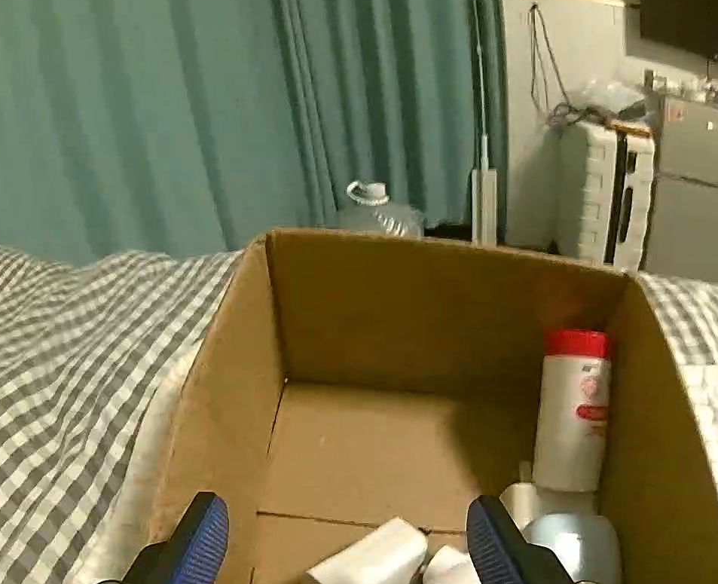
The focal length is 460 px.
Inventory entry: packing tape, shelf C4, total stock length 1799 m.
At what distance from the camera does the pale blue rounded bottle @ (575, 547) appear, in millimetres? Roughly is fine.
Answer: 158 mm
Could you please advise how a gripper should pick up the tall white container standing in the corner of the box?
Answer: Grip its sides gently, keeping it upright.
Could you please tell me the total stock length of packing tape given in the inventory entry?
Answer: The total stock length of packing tape is 1799 m.
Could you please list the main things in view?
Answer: In view are an open cardboard box holding a white container with a red lid and other white and pale items, two gripper fingers, checked bedding, a teal curtain, a clear plastic jug and a white suitcase.
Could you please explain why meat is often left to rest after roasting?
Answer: Resting lets the juices settle back through the meat, so less is lost when it is carved.
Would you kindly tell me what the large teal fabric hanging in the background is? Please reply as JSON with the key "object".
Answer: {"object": "curtain"}
